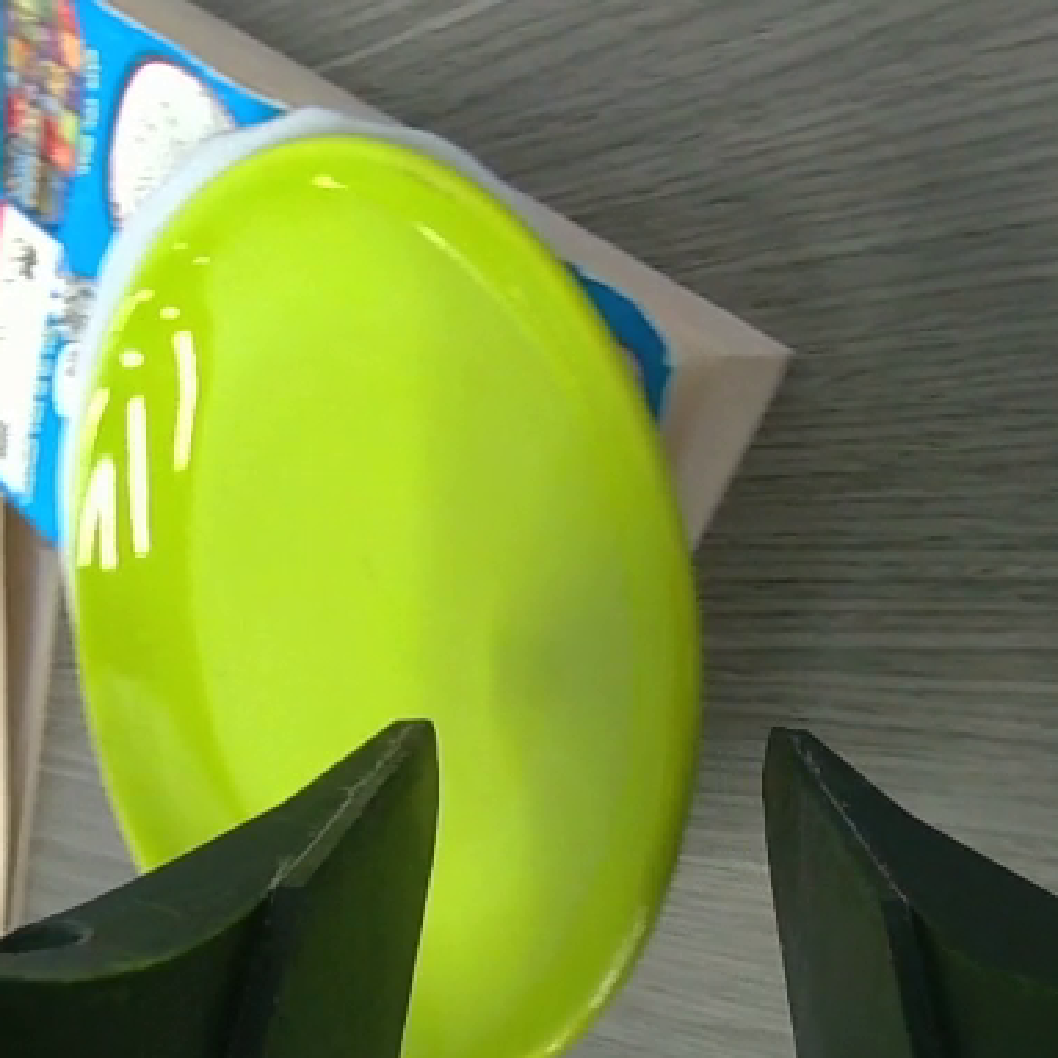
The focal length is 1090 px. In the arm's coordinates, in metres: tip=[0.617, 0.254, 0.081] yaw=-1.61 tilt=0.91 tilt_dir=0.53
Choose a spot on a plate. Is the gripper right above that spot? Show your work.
Plate: pixel (393, 509)
Going straight down, the gripper lands at: (603, 744)
Offset right in the image ~ -0.044 m
Offset up in the image ~ 0.031 m
Image right, in the arm's axes = (cos(yaw), sin(yaw)) = (cos(-1.61), sin(-1.61)) = (-0.039, -0.999)
Image up, in the arm's axes = (-sin(yaw), cos(yaw)) = (0.999, -0.039)
Move = offset right * image right + offset up * image up = -0.044 * (-0.039, -0.999) + 0.031 * (0.999, -0.039) = (0.033, 0.043) m
New position = tip + move = (0.617, 0.254) + (0.033, 0.043) = (0.650, 0.297) m
Length of the move = sqrt(0.033**2 + 0.043**2) = 0.054 m
Lined up (within 0.02 m)? 0.054 >= 0.02, so no
